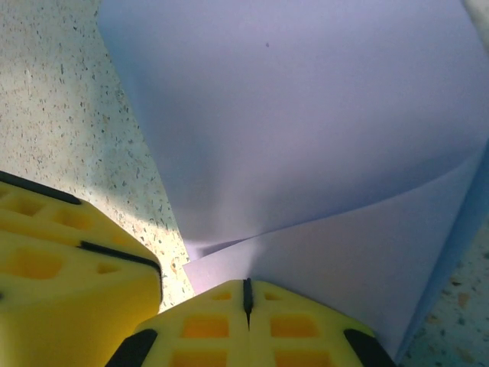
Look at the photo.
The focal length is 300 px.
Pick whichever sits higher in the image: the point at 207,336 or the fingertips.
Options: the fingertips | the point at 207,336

the fingertips

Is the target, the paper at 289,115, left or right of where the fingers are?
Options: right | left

right

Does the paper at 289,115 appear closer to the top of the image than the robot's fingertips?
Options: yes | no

yes

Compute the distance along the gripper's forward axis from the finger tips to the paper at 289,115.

0.4 inches.

